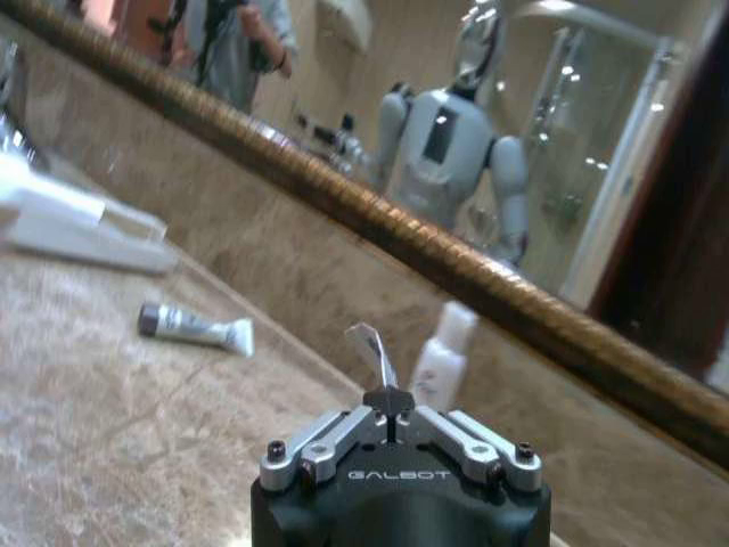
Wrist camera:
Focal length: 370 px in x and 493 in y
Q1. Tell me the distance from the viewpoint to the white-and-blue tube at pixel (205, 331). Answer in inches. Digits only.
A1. 15.1

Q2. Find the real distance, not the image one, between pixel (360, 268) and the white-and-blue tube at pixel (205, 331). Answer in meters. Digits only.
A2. 0.182

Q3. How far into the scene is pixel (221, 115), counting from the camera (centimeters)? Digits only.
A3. 51.6

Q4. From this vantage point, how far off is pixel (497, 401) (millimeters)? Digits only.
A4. 404

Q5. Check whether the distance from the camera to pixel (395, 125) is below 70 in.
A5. yep

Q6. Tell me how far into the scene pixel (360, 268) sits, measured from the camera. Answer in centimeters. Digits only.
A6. 45.7

